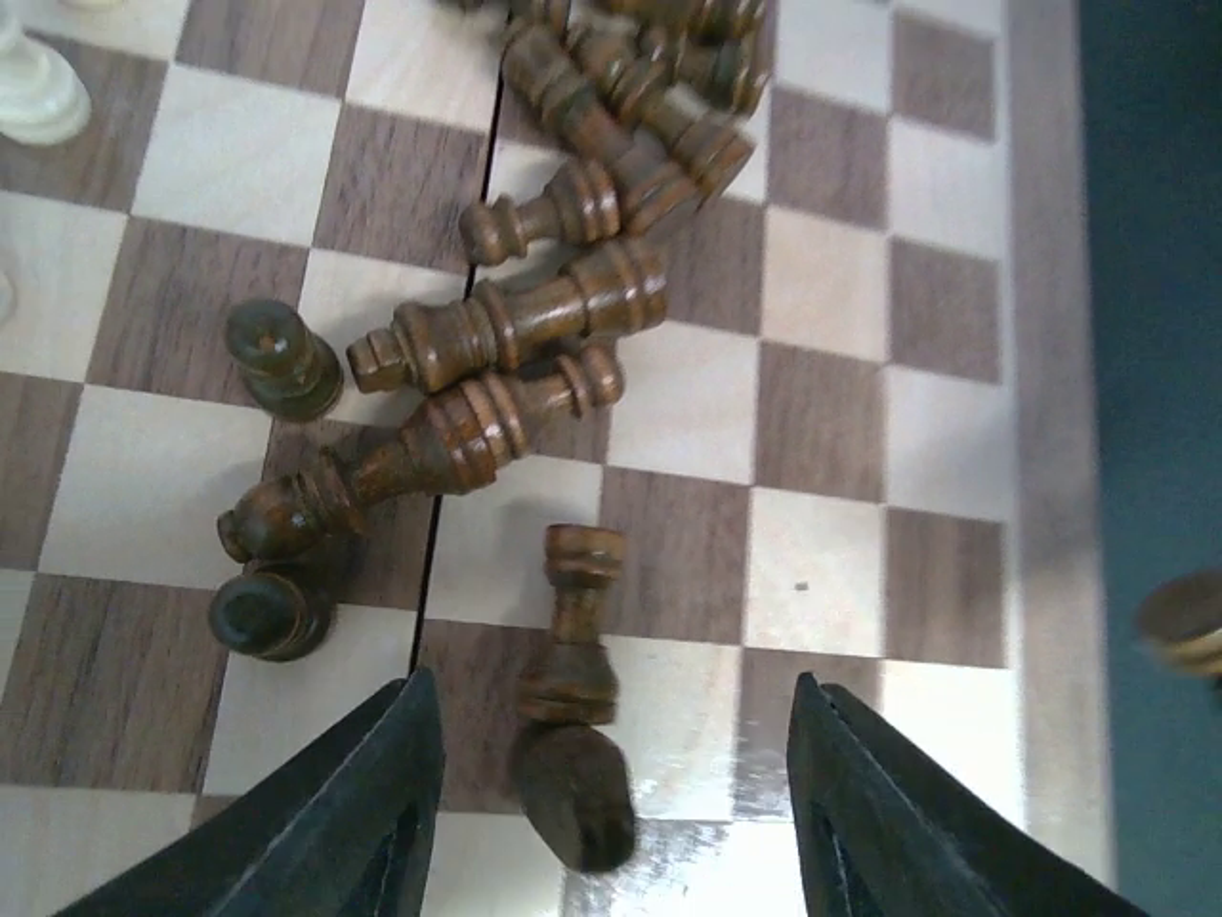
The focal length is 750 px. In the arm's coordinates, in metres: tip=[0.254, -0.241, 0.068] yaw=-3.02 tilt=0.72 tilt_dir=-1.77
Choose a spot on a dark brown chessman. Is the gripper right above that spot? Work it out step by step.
Dark brown chessman: at (608, 291)
Spot straight below the gripper: (584, 708)
Error right in the image ≈ 0.002 m
Error up in the image ≈ 0.068 m
Image right, in the arm's axes = (cos(yaw), sin(yaw)) = (cos(-3.02), sin(-3.02)) = (-0.993, -0.121)
Image up, in the arm's axes = (-sin(yaw), cos(yaw)) = (0.121, -0.993)
Move = error right · image right + error up · image up = 0.002 · (-0.993, -0.121) + 0.068 · (0.121, -0.993) = (0.006, -0.068) m
New position = tip + move = (0.254, -0.241) + (0.006, -0.068) = (0.260, -0.309) m
Distance to move = √(0.006² + (-0.068)²) = 0.068 m
Lined up (within 0.02 m)? 0.068 ≥ 0.02, so no
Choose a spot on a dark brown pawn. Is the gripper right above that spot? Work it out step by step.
Dark brown pawn: at (711, 151)
Spot straight below the gripper: (584, 708)
Error right in the image ≈ 0.022 m
Error up in the image ≈ 0.099 m
Image right, in the arm's axes = (cos(yaw), sin(yaw)) = (cos(-3.02), sin(-3.02)) = (-0.993, -0.121)
Image up, in the arm's axes = (-sin(yaw), cos(yaw)) = (0.121, -0.993)
Move = error right · image right + error up · image up = 0.022 · (-0.993, -0.121) + 0.099 · (0.121, -0.993) = (-0.010, -0.101) m
New position = tip + move = (0.254, -0.241) + (-0.010, -0.101) = (0.244, -0.342) m
Distance to move = √((-0.010)² + (-0.101)²) = 0.101 m
Lined up (within 0.02 m)? 0.101 ≥ 0.02, so no
